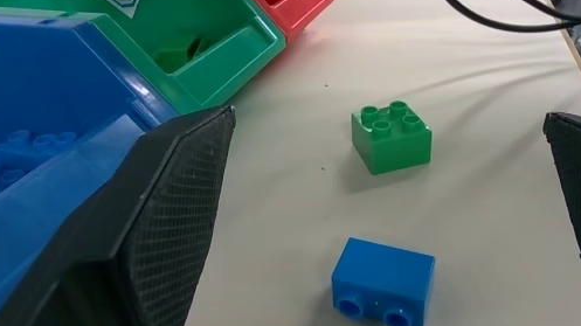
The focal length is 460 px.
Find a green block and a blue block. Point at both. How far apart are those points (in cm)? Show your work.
Green block: pixel (391, 138), depth ≈ 22.6 cm
Blue block: pixel (380, 282), depth ≈ 15.2 cm
Difference across the image ≈ 4.2 cm
Depth difference = 22.6 - 15.2 = 7.4 cm
Straight-line distance = √(difference across the image² + depth difference²) = √(4.2² + 7.4²) = 8.5 cm
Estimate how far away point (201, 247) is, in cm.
8.1
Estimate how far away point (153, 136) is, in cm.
7.6
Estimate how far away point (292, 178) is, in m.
0.230
